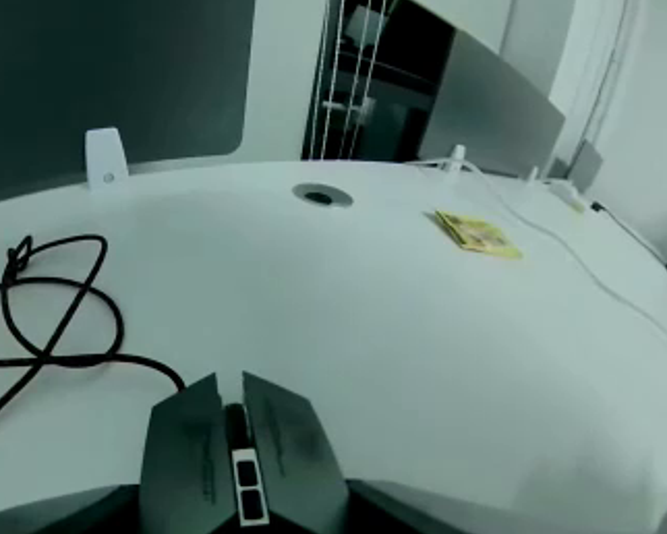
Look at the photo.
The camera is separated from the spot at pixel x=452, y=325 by 0.215 m.
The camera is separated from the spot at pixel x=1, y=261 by 0.142 m.
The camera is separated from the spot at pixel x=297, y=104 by 0.596 m.
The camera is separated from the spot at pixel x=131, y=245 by 0.193 m.
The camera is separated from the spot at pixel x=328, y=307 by 0.193 m.
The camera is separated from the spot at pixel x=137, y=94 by 0.248 m.
